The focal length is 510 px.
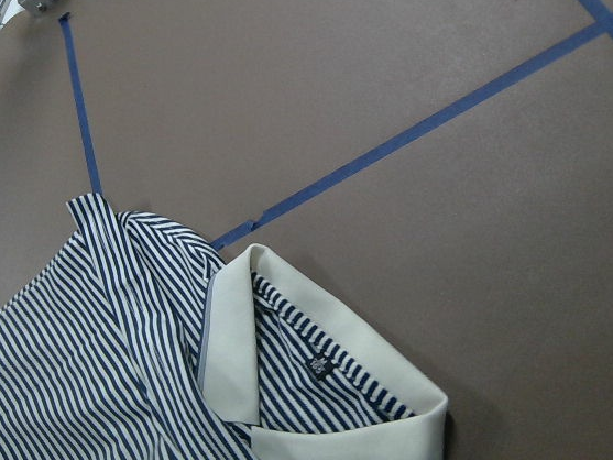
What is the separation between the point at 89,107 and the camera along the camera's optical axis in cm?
49.2

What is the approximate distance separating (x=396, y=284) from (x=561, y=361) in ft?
0.325

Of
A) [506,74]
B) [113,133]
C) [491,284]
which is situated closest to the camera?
[491,284]

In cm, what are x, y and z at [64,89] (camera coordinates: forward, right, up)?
(51.9, -24.4, 14.2)

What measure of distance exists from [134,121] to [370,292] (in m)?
0.276

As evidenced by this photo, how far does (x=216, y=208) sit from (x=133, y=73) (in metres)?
0.186

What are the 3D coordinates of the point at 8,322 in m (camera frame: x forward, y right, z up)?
(0.433, -0.251, -0.078)

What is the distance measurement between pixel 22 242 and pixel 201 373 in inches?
9.64

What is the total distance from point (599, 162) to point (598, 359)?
11.1cm

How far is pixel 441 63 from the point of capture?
1.150 feet

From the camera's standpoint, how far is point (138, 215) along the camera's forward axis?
16.35 inches

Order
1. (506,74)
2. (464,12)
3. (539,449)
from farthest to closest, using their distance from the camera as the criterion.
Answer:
1. (464,12)
2. (506,74)
3. (539,449)

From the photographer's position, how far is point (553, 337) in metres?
0.270

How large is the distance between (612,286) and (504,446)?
0.102 m

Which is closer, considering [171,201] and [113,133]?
[171,201]

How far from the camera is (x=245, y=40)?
436 millimetres

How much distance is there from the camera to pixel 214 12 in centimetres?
46.4

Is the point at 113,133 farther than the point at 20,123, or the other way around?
the point at 20,123

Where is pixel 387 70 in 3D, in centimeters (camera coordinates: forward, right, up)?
(36.7, 5.9, 11.5)

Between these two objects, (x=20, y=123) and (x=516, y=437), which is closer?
(x=516, y=437)

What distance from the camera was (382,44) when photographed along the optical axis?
1.235 feet

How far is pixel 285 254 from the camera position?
353mm

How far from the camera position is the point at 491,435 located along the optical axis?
268 mm
